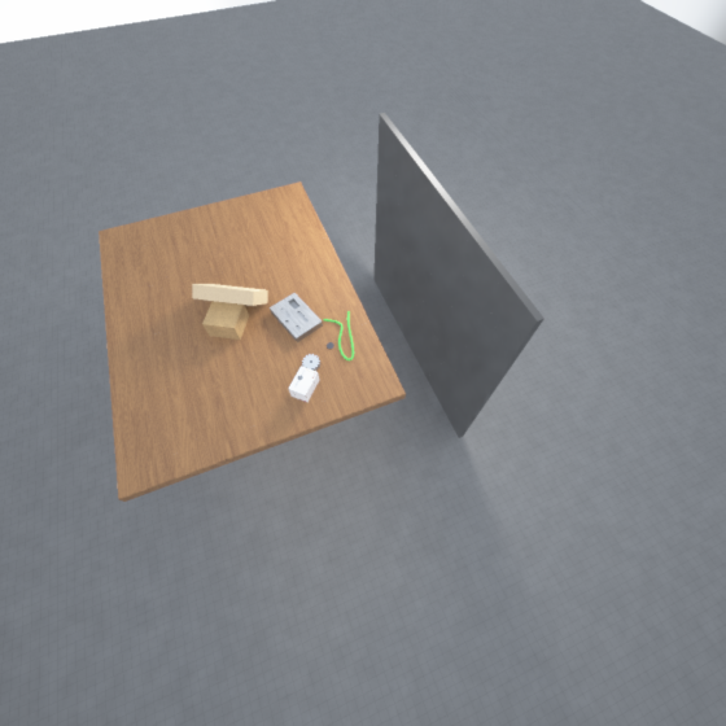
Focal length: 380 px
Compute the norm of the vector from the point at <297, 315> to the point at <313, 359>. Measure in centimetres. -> 15.0 centimeters
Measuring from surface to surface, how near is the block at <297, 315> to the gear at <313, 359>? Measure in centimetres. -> 5.9 centimeters
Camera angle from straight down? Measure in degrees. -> 30°
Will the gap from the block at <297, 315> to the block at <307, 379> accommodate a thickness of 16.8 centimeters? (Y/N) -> N
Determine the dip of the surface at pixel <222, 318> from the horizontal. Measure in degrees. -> 0°
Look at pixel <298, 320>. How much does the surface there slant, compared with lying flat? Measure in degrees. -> 2°
